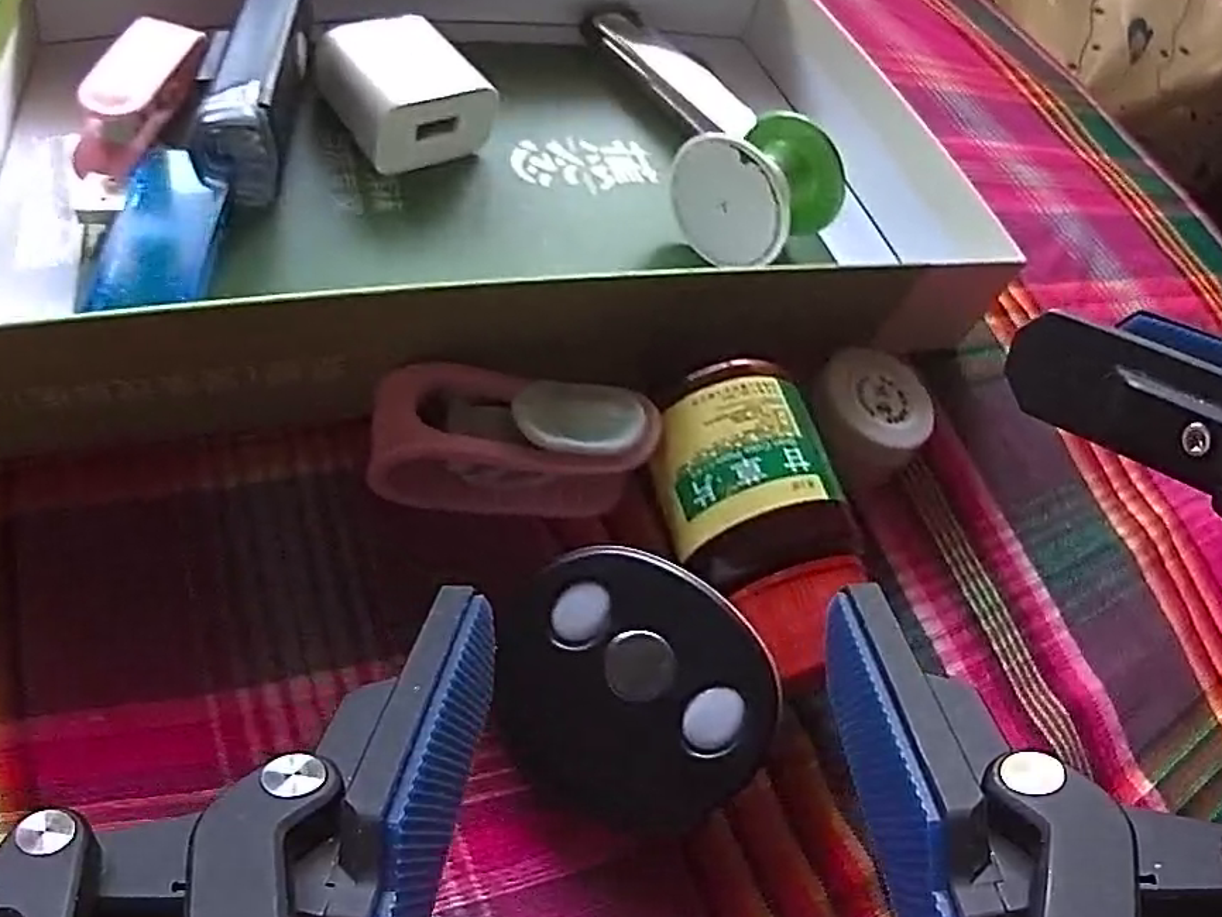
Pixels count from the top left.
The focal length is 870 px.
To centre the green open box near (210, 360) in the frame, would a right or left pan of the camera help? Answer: Left.
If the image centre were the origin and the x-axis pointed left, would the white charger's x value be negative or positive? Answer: Positive.
